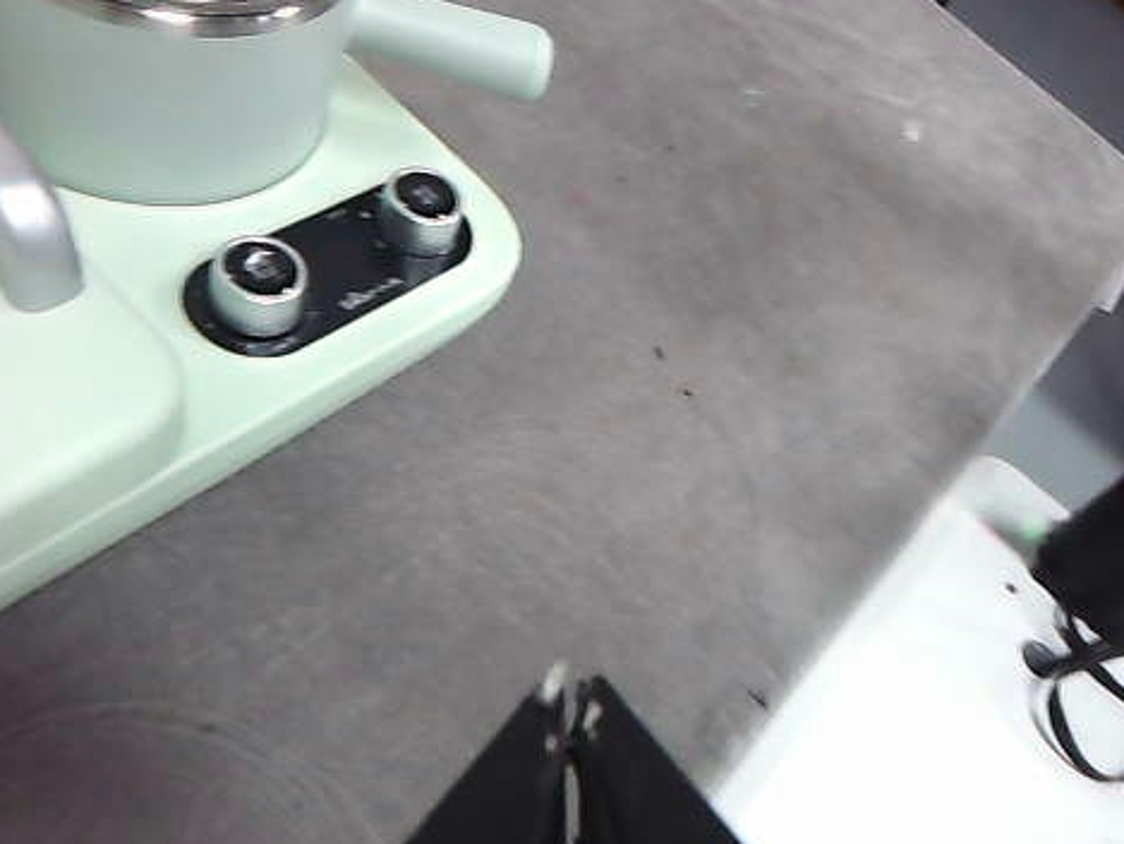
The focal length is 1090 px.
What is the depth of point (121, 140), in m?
0.39
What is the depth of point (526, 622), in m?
0.44
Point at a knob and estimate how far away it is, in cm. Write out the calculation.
Position in the image: (418, 207)
Opposite edges: (379, 212), (461, 212)
Apparent span = 461 − 379 = 82 px
Actual span ≈ 3.3 cm
Depth = focal length × actual span ÷ apparent span = 1090 × 3.3 ÷ 82 = 43.9 cm
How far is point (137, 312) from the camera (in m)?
0.35
